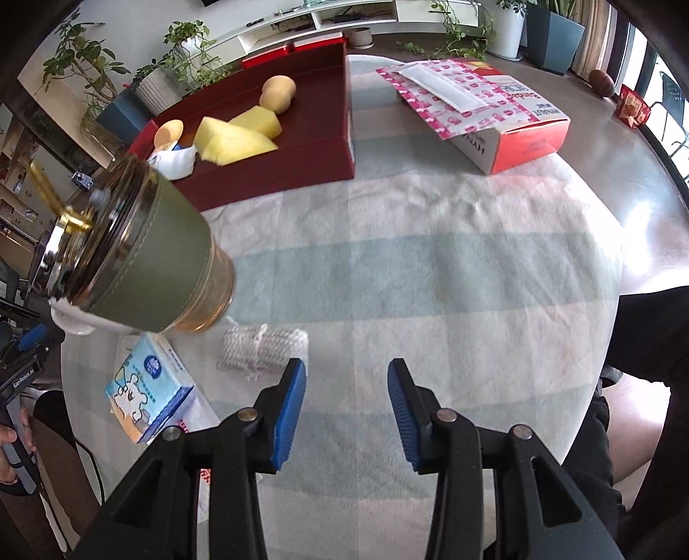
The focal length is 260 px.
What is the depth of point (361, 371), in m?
0.143
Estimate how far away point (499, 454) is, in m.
0.062
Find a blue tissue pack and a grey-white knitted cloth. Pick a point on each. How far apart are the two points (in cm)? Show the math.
Blue tissue pack: pixel (149, 394), depth ≈ 13.5 cm
Grey-white knitted cloth: pixel (263, 347), depth ≈ 13.9 cm
Gap across the image ≈ 9.7 cm
Depth gap = 13.9 − 13.5 = 0.4 cm
Total distance = √(gap across the image² + depth gap²) = √(9.7² + 0.4²) = 9.7 cm
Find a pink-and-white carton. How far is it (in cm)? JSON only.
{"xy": [495, 112], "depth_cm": 12.6}
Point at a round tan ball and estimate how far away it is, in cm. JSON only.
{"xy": [279, 93], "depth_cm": 21.2}
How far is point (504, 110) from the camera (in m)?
0.125
